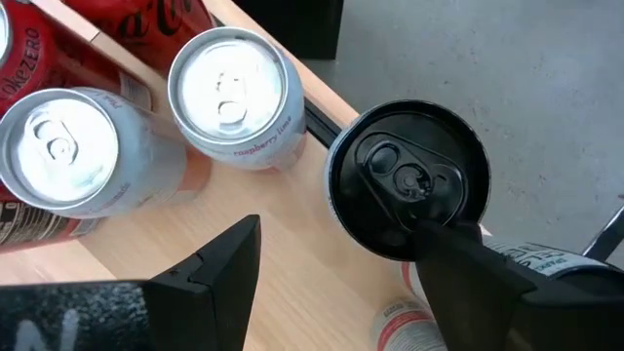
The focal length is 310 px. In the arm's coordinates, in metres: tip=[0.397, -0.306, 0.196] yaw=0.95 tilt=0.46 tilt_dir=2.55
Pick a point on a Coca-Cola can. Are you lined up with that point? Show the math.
Coca-Cola can: at (404, 331)
Where the gripper would land: (346, 230)
Gap right in the picture ≈ 0.045 m
Gap up in the picture ≈ -0.071 m
Picture right, in the arm's axes = (cos(yaw), sin(yaw)) = (cos(0.95), sin(0.95)) = (0.582, 0.813)
Picture up, in the arm's axes = (-sin(yaw), cos(yaw)) = (-0.813, 0.582)
Move = gap right · picture right + gap up · picture up = 0.045 · (0.582, 0.813) + (-0.071) · (-0.813, 0.582) = (0.084, -0.005) m
Goal = tip + move = (0.397, -0.306) + (0.084, -0.005) = (0.481, -0.311) m
Distance to move = √(0.084² + (-0.005)²) = 0.084 m
Lined up (within 0.02 m)? 0.084 ≥ 0.02, so no
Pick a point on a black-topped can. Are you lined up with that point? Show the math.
Black-topped can: at (408, 165)
Where the gripper would land: (346, 230)
Gap right in the picture ≈ 0.023 m
Gap up in the picture ≈ 0.023 m
Picture right, in the arm's axes = (cos(yaw), sin(yaw)) = (cos(0.95), sin(0.95)) = (0.582, 0.813)
Picture up, in the arm's axes = (-sin(yaw), cos(yaw)) = (-0.813, 0.582)
Move = gap right · picture right + gap up · picture up = 0.023 · (0.582, 0.813) + 0.023 · (-0.813, 0.582) = (-0.005, 0.032) m
Goal = tip + move = (0.397, -0.306) + (-0.005, 0.032) = (0.392, -0.274) m
Distance to move = √((-0.005)² + 0.032²) = 0.032 m
Lined up (within 0.02 m)? 0.032 ≥ 0.02, so no
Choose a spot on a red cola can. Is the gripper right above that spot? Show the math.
Red cola can: at (152, 25)
Where the gripper would land: (346, 230)
Gap right in the picture ≈ -0.104 m
Gap up in the picture ≈ 0.110 m
Picture right, in the arm's axes = (cos(yaw), sin(yaw)) = (cos(0.95), sin(0.95)) = (0.582, 0.813)
Picture up, in the arm's axes = (-sin(yaw), cos(yaw)) = (-0.813, 0.582)
Move = gap right · picture right + gap up · picture up = -0.104 · (0.582, 0.813) + 0.110 · (-0.813, 0.582) = (-0.150, -0.021) m
Goal = tip + move = (0.397, -0.306) + (-0.150, -0.021) = (0.247, -0.327) m
Distance to move = √((-0.150)² + (-0.021)²) = 0.151 m
Lined up (within 0.02 m)? 0.151 ≥ 0.02, so no
